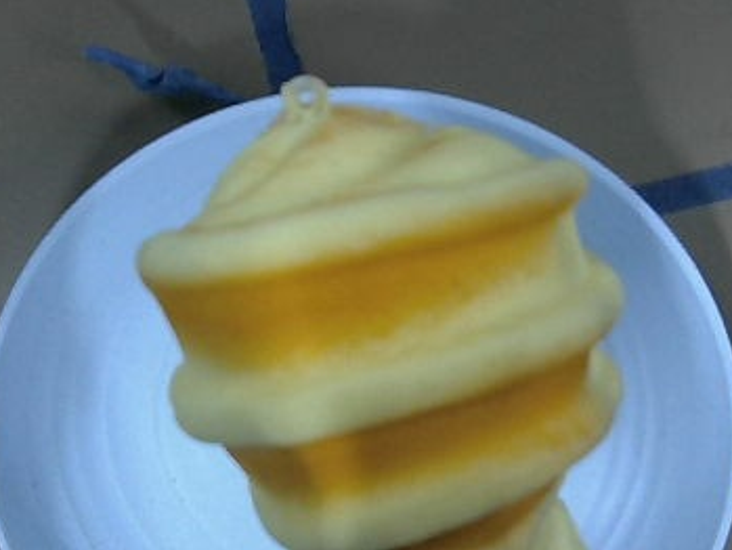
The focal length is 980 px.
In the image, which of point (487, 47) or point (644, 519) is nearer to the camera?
point (487, 47)

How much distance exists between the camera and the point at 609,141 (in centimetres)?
26.1

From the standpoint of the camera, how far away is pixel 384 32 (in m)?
0.252

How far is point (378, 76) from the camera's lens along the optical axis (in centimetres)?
25.6

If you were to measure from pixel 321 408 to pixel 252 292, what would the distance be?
0.016 m

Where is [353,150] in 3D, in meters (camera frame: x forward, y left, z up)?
(0.120, 0.002, 0.015)

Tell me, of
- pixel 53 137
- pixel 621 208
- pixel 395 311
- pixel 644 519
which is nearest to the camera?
pixel 395 311

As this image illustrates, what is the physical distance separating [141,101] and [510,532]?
0.559ft

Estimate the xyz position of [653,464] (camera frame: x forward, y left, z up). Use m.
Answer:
(0.279, -0.081, -0.053)

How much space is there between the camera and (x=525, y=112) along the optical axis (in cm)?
25.9

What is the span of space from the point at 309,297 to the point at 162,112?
0.527ft

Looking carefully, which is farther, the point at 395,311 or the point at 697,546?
the point at 697,546

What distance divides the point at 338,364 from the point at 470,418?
18 millimetres

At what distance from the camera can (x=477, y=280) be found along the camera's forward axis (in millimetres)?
116

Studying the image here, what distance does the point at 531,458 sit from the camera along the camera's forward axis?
121 mm

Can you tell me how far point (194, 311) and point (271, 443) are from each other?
0.018 metres

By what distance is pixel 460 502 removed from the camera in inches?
4.71

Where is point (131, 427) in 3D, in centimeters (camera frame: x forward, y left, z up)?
(28.1, 6.7, -4.3)

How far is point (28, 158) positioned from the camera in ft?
0.861

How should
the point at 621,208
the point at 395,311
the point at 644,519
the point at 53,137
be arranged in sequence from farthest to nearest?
the point at 644,519
the point at 53,137
the point at 621,208
the point at 395,311

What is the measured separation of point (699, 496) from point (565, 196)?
179 millimetres

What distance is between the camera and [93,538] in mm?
283

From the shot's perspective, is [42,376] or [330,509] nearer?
[330,509]
